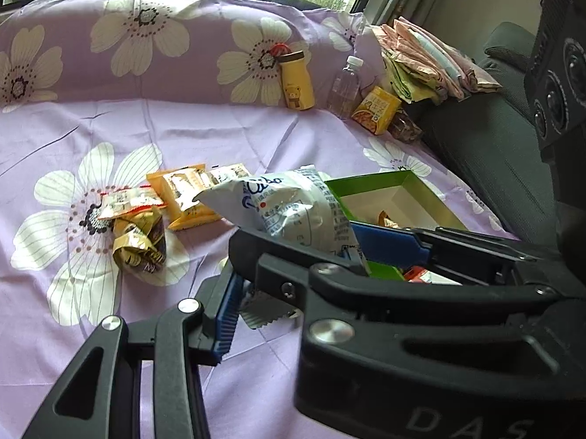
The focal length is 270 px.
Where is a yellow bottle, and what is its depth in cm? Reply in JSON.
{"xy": [297, 85], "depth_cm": 60.5}
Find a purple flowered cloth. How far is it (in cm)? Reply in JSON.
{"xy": [101, 91], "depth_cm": 41.2}
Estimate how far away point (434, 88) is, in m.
0.794
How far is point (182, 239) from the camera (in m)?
0.276
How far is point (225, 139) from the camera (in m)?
0.439
